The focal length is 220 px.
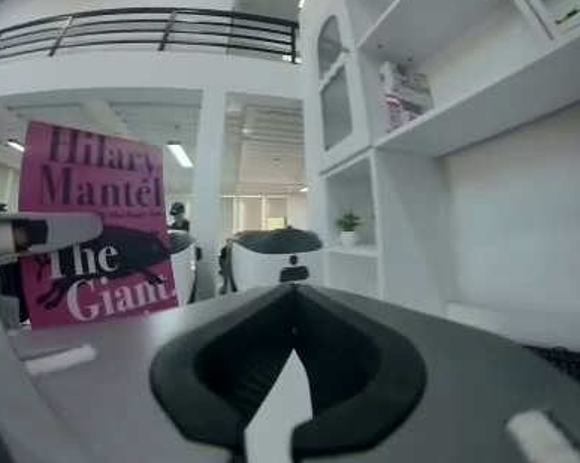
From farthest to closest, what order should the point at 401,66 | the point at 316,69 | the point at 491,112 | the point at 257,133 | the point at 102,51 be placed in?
the point at 257,133
the point at 102,51
the point at 316,69
the point at 401,66
the point at 491,112

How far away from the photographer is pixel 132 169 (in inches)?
8.73

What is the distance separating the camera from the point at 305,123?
190.6 cm

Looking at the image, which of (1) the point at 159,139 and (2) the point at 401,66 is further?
(1) the point at 159,139

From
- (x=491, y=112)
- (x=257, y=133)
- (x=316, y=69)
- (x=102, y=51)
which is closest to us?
(x=491, y=112)

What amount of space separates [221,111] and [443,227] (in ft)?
6.373

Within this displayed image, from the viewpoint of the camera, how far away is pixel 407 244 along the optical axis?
1.658ft

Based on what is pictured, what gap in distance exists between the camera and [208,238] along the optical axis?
6.008 ft

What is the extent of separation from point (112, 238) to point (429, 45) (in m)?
0.826

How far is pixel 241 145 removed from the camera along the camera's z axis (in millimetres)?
3373

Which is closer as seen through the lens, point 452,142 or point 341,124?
point 452,142

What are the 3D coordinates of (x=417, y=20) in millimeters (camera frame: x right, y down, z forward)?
(327, -510, 352)

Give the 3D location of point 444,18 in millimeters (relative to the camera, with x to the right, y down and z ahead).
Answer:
(399, -511, 328)

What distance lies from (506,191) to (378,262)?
354 mm

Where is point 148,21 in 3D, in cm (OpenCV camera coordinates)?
(-171.2, -230.5, 162.5)

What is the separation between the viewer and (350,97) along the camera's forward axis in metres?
0.525

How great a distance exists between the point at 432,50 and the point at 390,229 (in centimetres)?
55.4

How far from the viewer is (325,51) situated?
63.9 centimetres

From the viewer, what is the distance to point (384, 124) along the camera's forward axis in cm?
49.7

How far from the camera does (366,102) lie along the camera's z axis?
482mm

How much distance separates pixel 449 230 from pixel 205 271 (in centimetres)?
173.1

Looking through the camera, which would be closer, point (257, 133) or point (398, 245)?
point (398, 245)

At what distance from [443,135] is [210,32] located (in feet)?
9.032
